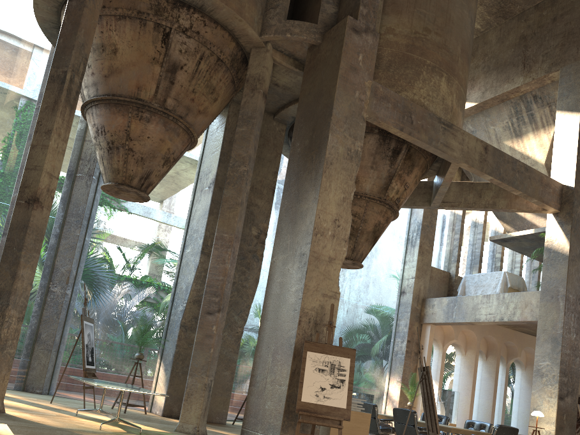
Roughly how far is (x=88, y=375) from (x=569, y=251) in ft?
32.9

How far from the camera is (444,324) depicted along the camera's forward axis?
1521 cm

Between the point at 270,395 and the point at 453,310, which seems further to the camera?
the point at 453,310

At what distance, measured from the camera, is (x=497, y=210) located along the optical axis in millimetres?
13091

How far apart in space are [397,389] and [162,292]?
3452 centimetres

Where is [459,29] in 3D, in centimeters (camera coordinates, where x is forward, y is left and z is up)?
(1183, -338, 373)

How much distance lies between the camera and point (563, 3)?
14538 mm

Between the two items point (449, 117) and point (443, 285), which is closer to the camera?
point (449, 117)

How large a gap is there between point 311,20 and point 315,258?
6.05 m

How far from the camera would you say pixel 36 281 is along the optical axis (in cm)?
3980

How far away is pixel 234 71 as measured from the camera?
1001 cm

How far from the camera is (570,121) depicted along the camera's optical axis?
13196mm

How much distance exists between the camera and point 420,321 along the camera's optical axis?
1565 centimetres

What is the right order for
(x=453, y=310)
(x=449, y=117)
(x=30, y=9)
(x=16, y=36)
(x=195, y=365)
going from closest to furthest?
(x=195, y=365), (x=449, y=117), (x=453, y=310), (x=30, y=9), (x=16, y=36)

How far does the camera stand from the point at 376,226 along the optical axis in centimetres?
1160

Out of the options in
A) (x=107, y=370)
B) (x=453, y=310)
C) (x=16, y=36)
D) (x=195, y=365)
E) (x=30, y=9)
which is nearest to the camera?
(x=195, y=365)

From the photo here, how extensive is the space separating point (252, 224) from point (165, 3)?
14.1ft

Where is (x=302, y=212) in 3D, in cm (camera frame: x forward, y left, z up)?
(827, -19, 6)

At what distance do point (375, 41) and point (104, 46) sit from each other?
4.18 metres

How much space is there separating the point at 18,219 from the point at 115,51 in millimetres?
3210

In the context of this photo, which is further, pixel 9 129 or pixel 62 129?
pixel 9 129

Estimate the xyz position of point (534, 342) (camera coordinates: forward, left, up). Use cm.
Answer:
(1770, -786, -402)

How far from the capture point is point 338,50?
28.9 feet
